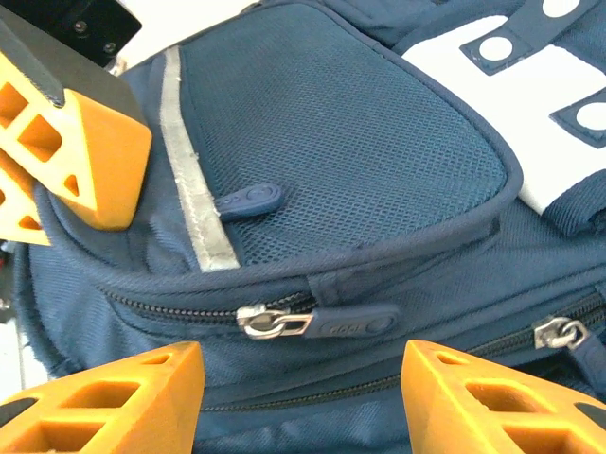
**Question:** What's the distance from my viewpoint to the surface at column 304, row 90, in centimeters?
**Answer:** ~16.2 cm.

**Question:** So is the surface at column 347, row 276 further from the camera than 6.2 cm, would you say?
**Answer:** Yes.

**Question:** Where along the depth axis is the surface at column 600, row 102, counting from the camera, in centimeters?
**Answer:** ~15.0 cm.

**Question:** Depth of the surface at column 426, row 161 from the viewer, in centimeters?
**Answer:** ~12.6 cm.

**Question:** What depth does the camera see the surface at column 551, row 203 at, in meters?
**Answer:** ~0.135 m.

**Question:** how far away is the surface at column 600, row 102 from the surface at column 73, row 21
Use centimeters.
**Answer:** ~20.9 cm.

